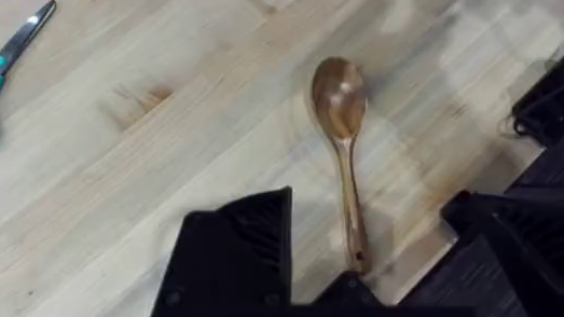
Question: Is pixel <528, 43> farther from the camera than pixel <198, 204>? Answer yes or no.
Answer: yes

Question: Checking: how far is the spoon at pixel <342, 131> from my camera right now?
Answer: 461 millimeters

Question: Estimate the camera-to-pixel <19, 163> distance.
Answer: 436 millimeters

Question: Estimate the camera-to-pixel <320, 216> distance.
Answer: 460 millimeters

